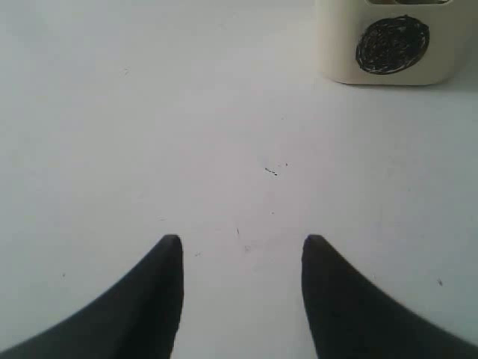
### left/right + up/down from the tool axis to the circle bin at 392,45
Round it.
right: 15 cm and up: 5 cm

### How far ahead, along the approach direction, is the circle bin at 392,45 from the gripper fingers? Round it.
~28 cm

